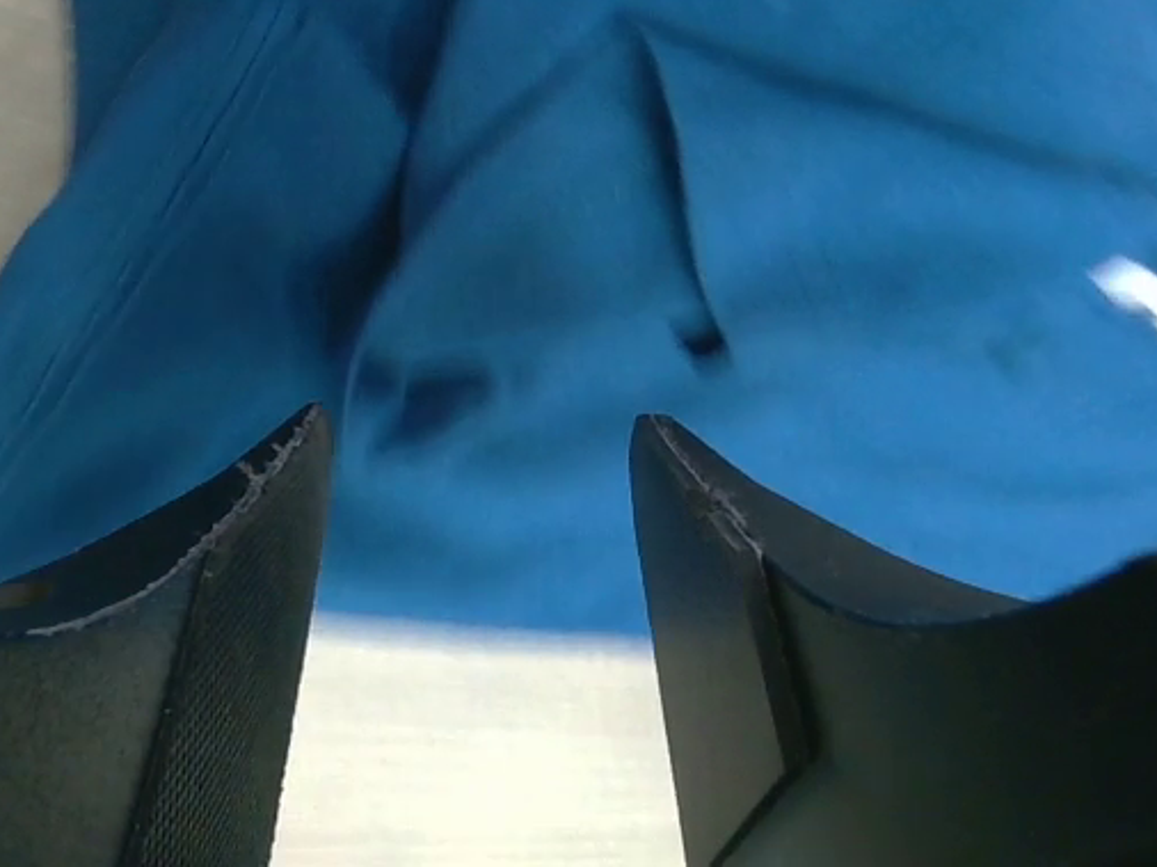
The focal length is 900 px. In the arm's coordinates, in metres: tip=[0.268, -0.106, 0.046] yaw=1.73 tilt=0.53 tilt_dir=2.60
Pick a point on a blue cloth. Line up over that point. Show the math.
Blue cloth: at (529, 110)
Where the gripper would land: (429, 344)
Offset right in the image ≈ 0.020 m
Offset up in the image ≈ 0.044 m
Image right, in the arm's axes = (cos(yaw), sin(yaw)) = (cos(1.73), sin(1.73)) = (-0.159, 0.987)
Image up, in the arm's axes = (-sin(yaw), cos(yaw)) = (-0.987, -0.159)
Move = offset right · image right + offset up · image up = 0.020 · (-0.159, 0.987) + 0.044 · (-0.987, -0.159) = (-0.047, 0.013) m
Target = tip + move = (0.268, -0.106) + (-0.047, 0.013) = (0.221, -0.093) m
Length of the move = √((-0.047)² + 0.013²) = 0.049 m
Lined up before moving (within 0.02 m)? 0.049 ≥ 0.02, so no
